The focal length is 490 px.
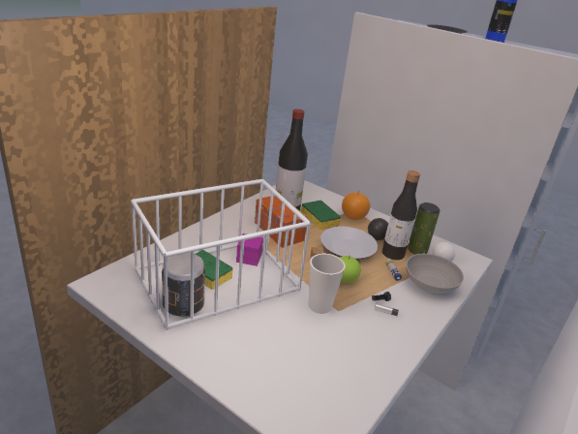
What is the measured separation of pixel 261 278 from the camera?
101.6 cm

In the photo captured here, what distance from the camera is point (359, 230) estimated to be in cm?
131.0

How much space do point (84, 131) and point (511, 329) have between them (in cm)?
192.8

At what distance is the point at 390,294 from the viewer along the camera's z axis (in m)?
1.09

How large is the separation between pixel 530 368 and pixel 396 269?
1.18m

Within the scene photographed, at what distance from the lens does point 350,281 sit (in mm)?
1117

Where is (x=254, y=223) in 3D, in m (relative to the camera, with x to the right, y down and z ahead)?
(-0.094, 0.017, 1.329)

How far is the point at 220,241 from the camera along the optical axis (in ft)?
2.99

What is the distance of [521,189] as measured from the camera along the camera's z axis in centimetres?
142.9

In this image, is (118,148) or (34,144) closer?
(34,144)

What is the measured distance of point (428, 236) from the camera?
1244 mm

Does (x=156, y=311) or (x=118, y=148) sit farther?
(x=118, y=148)

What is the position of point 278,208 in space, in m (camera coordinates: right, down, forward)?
(-0.027, -0.021, 1.260)

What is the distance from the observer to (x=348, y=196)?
1381 millimetres

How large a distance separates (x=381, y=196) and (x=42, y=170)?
1.09 metres

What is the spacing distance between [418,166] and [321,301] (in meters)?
0.77

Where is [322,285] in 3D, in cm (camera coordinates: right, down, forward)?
(6.9, 13.8, 99.2)

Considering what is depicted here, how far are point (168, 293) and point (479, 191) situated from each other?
3.333 ft

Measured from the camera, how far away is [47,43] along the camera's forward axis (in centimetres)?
95.2

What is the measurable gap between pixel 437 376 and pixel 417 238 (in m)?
0.85
